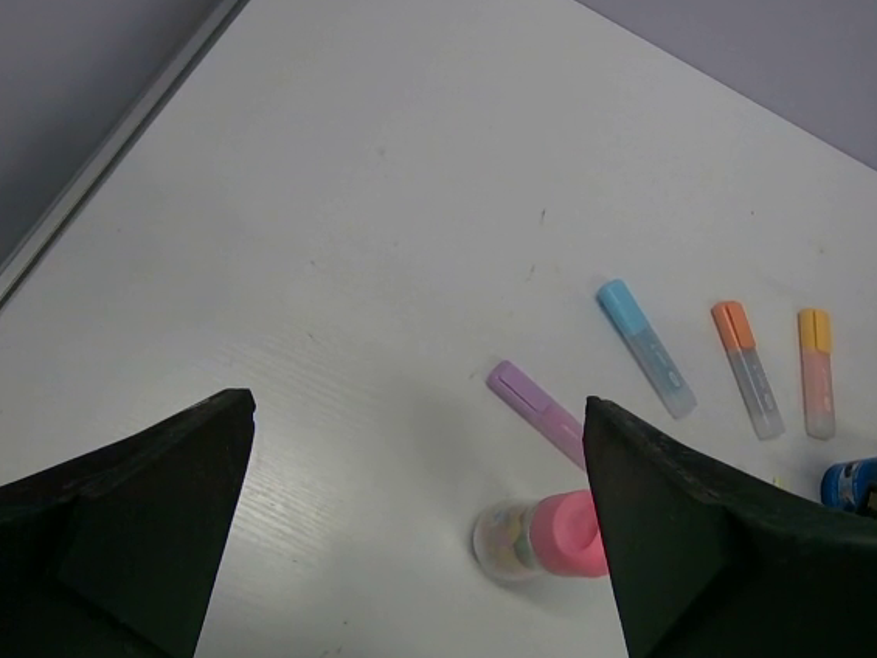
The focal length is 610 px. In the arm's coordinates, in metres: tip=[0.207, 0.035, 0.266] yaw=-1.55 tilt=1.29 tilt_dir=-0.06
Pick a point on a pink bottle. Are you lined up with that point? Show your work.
Pink bottle: pixel (558, 534)
Where the gripper would land if lowered straight down: (312, 516)
Offset right in the picture ≈ 0.106 m
Offset up in the picture ≈ -0.016 m
Picture right, in the arm's axes = (cos(yaw), sin(yaw)) = (cos(-1.55), sin(-1.55)) = (0.021, -1.000)
Picture up, in the arm's axes = (-sin(yaw), cos(yaw)) = (1.000, 0.021)
Move = offset right * picture right + offset up * picture up = 0.106 * (0.021, -1.000) + (-0.016) * (1.000, 0.021) = (-0.014, -0.106) m
Goal = tip + move = (0.207, 0.035) + (-0.014, -0.106) = (0.193, -0.071) m
Length of the move = sqrt((-0.014)^2 + (-0.106)^2) = 0.107 m
Lined up (within 0.02 m)? 0.107 >= 0.02, so no
